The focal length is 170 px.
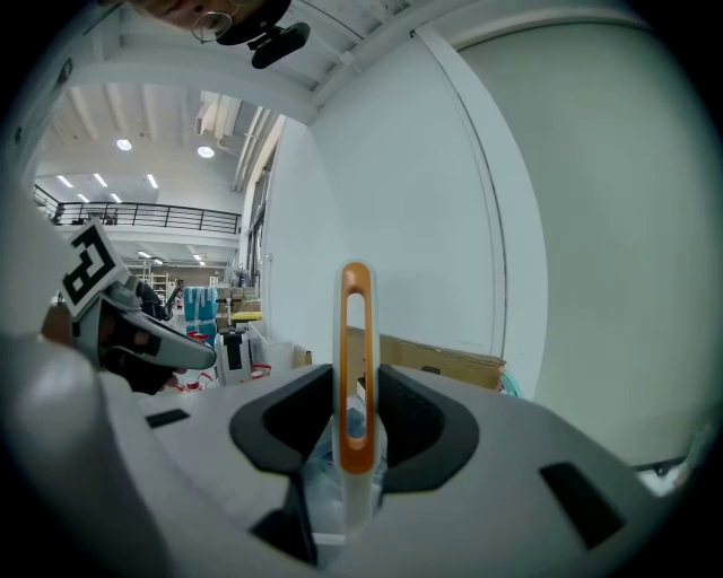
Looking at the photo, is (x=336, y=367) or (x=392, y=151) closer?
(x=336, y=367)

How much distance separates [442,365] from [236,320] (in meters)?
2.216

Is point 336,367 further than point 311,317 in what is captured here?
No

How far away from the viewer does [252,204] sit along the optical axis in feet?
14.870

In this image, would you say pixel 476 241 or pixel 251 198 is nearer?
pixel 476 241

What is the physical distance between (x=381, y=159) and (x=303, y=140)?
1221 millimetres

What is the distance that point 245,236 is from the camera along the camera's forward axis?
4.441 m

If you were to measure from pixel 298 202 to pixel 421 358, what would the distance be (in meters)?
1.295

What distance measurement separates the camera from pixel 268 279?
5.646 ft

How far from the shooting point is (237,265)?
435.1 cm

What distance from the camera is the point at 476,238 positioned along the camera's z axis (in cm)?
39.0

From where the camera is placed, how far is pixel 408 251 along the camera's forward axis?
0.539 metres

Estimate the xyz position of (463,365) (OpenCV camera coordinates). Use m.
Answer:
(0.258, 0.204, 0.369)

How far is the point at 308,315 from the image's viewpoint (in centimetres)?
101.4

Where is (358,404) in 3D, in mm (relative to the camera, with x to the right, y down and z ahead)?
(-8, 377, 470)

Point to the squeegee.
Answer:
[355,373]

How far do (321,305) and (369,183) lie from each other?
0.646 metres

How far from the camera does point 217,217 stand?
446.1 cm
